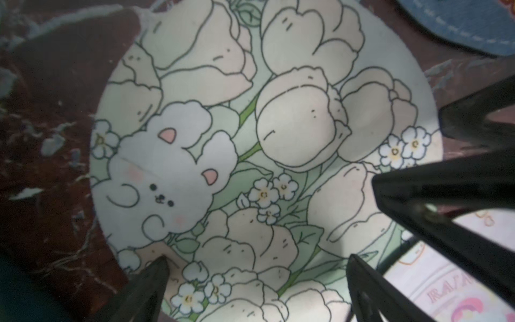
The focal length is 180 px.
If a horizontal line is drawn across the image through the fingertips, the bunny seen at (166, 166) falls above it.
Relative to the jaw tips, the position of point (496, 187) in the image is higher.
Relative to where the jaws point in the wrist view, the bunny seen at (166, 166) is 1.8 inches up.
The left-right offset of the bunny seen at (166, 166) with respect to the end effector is 1.8 inches left.
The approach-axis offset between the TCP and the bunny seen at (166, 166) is 0.6 inches.
